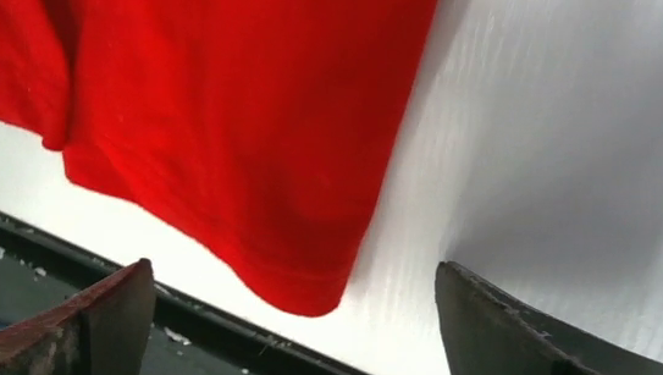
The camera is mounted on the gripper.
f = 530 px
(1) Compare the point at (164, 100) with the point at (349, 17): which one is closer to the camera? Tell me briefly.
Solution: It looks like the point at (349, 17) is nearer.
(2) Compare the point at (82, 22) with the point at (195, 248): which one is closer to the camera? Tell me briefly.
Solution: It looks like the point at (82, 22) is nearer.
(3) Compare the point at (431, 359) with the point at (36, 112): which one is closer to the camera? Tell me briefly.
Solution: It looks like the point at (431, 359) is nearer.
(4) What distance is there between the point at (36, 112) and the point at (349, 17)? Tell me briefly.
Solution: 13.4 cm or so.
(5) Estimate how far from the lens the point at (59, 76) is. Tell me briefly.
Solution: Depth: 17.9 cm.
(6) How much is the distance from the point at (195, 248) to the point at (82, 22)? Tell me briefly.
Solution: Around 8.9 cm, point to point.
